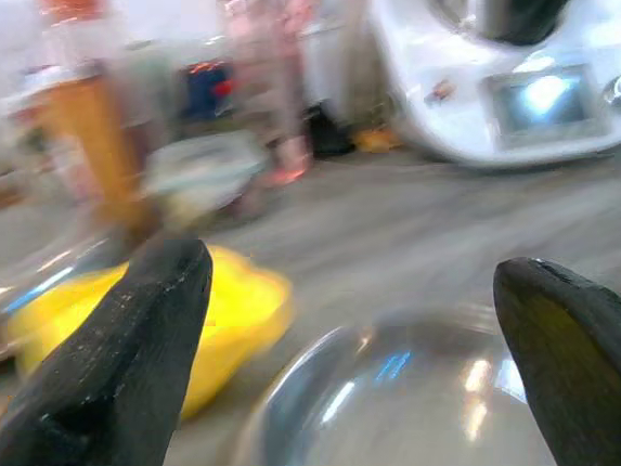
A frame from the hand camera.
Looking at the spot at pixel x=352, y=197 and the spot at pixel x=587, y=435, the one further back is the spot at pixel x=352, y=197.
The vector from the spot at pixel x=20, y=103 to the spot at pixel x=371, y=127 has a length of 17 inches.
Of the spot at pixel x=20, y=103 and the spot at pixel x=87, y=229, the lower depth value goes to the spot at pixel x=87, y=229.
